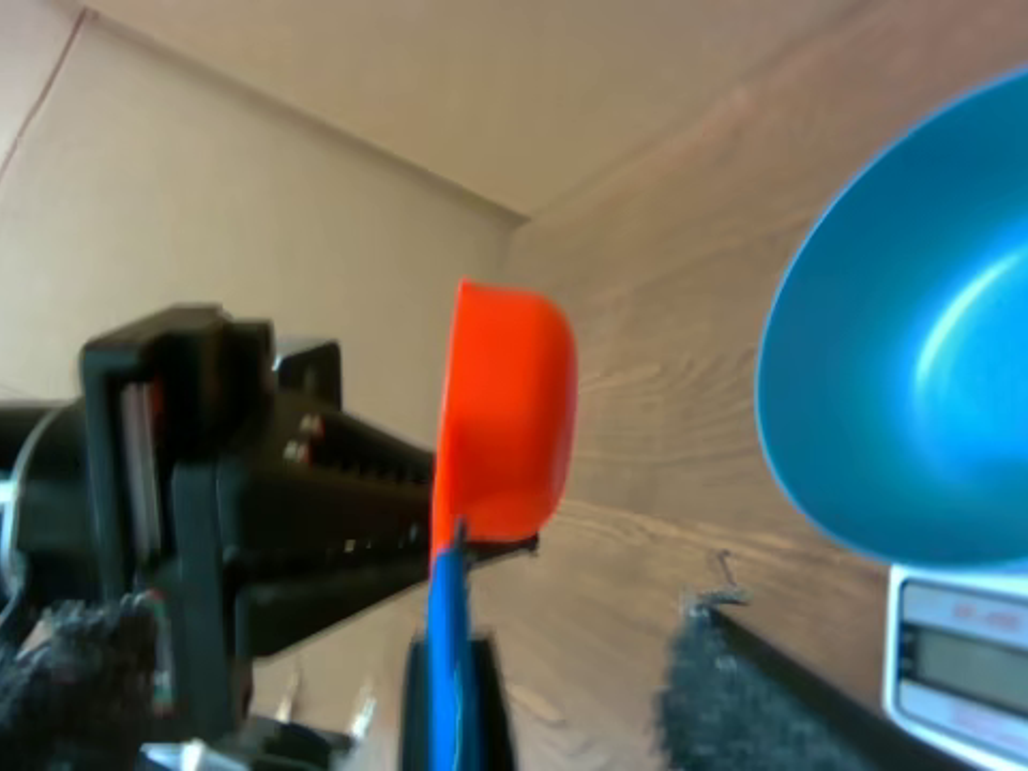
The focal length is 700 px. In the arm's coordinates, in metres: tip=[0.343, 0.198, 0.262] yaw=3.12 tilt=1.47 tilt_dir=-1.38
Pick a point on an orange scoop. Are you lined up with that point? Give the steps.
Orange scoop: pixel (506, 425)
Spot straight below the gripper: right of the image
Error right in the image ≈ 0.001 m
Error up in the image ≈ 0.051 m
Image right, in the arm's axes = (cos(yaw), sin(yaw)) = (cos(3.12), sin(3.12)) = (-1.000, 0.022)
Image up, in the arm's axes = (-sin(yaw), cos(yaw)) = (-0.022, -1.000)
Move = error right × image right + error up × image up = 0.001 × (-1.000, 0.022) + 0.051 × (-0.022, -1.000) = (-0.002, -0.051) m
New position = tip + move = (0.343, 0.198) + (-0.002, -0.051) = (0.341, 0.147) m
Distance to move = √((-0.002)² + (-0.051)²) = 0.051 m
Lined up (within 0.02 m)? 0.051 ≥ 0.02, so no
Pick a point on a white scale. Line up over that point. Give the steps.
White scale: pixel (996, 688)
Spot straight below the gripper: right of the image
Error right in the image ≈ -0.051 m
Error up in the image ≈ 0.078 m
Image right, in the arm's axes = (cos(yaw), sin(yaw)) = (cos(3.12), sin(3.12)) = (-1.000, 0.022)
Image up, in the arm's axes = (-sin(yaw), cos(yaw)) = (-0.022, -1.000)
Move = error right × image right + error up × image up = -0.051 × (-1.000, 0.022) + 0.078 × (-0.022, -1.000) = (0.049, -0.079) m
New position = tip + move = (0.343, 0.198) + (0.049, -0.079) = (0.392, 0.119) m
Distance to move = √(0.049² + (-0.079)²) = 0.093 m
Lined up before moving (within 0.02 m)? 0.093 ≥ 0.02, so no
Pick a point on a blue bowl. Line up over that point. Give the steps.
Blue bowl: pixel (934, 367)
Spot straight below the gripper: right of the image
Error right in the image ≈ 0.013 m (measured parallel to the ground, though from here the point appears left of the landing spot)
Error up in the image ≈ 0.180 m
Image right, in the arm's axes = (cos(yaw), sin(yaw)) = (cos(3.12), sin(3.12)) = (-1.000, 0.022)
Image up, in the arm's axes = (-sin(yaw), cos(yaw)) = (-0.022, -1.000)
Move = error right × image right + error up × image up = 0.013 × (-1.000, 0.022) + 0.180 × (-0.022, -1.000) = (-0.017, -0.180) m
New position = tip + move = (0.343, 0.198) + (-0.017, -0.180) = (0.326, 0.018) m
Distance to move = √((-0.017)² + (-0.180)²) = 0.181 m
Lined up before moving (within 0.02 m)? 0.181 ≥ 0.02, so no
